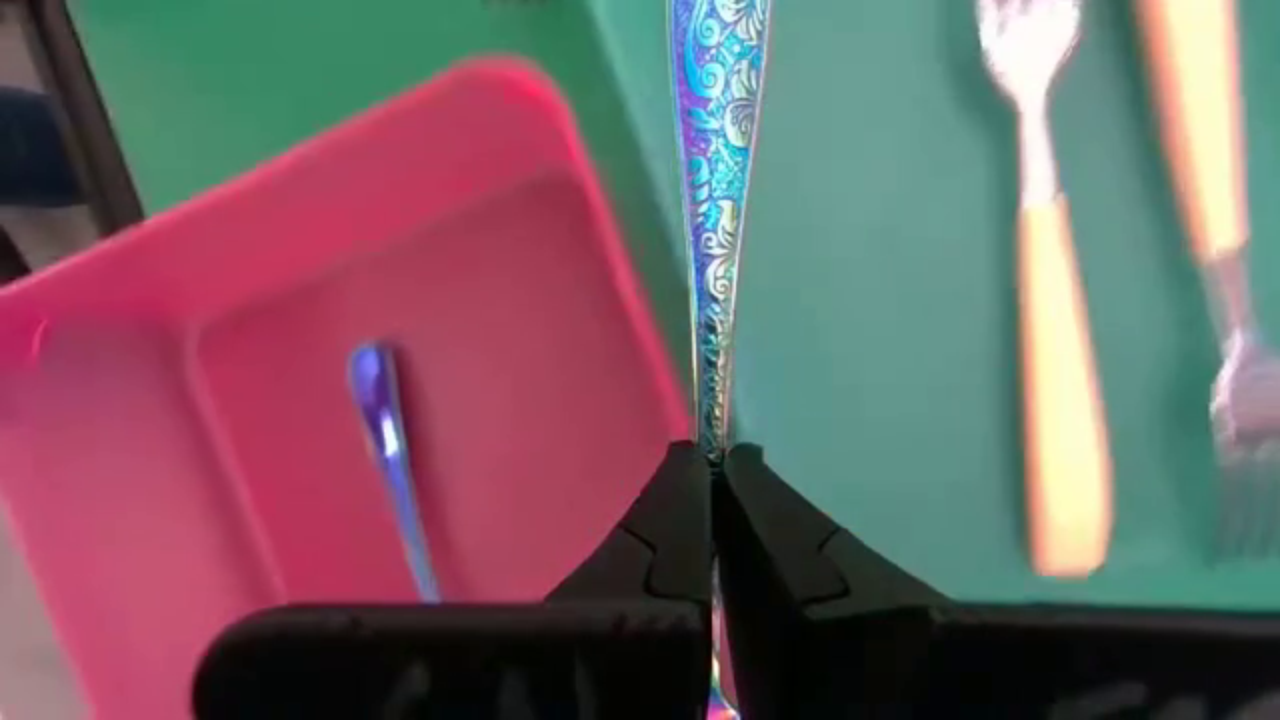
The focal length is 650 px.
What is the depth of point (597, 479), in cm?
21.6
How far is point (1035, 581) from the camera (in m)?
0.189
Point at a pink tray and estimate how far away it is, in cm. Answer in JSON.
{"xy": [421, 237], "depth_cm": 21.8}
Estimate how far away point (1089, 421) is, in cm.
17.7
